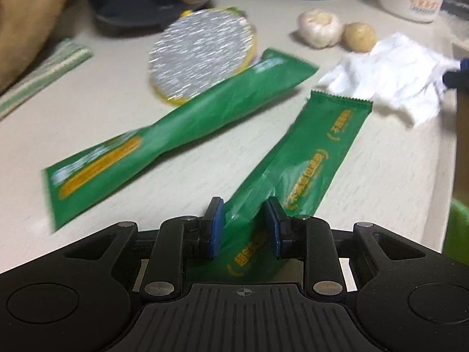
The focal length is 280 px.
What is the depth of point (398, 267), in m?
0.062
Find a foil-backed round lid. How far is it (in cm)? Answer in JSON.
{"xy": [207, 47], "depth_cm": 25.6}
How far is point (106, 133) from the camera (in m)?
0.242
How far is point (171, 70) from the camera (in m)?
0.260
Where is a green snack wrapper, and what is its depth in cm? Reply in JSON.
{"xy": [88, 176], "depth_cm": 18.0}
